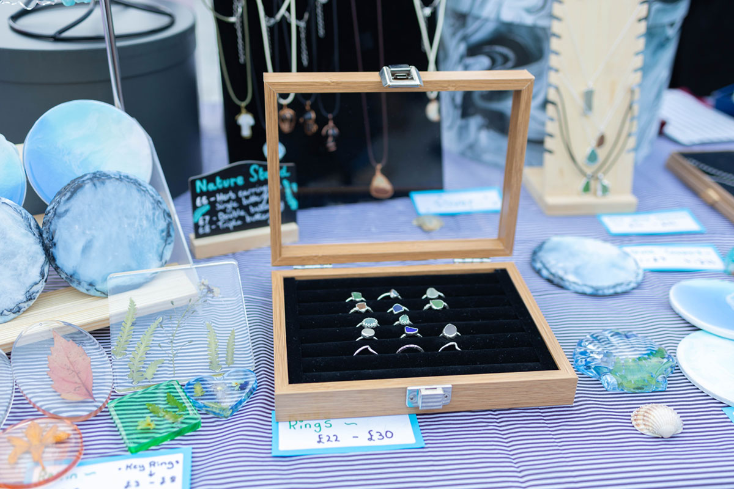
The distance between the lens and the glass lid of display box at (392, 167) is 34.5 in.
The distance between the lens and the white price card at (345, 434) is 23.8 in.
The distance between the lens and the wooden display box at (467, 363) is 24.7 in.
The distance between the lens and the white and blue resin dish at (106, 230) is 26.0 in.
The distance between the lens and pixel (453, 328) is 25.8 in.
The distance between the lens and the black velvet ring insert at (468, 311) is 26.7 in.
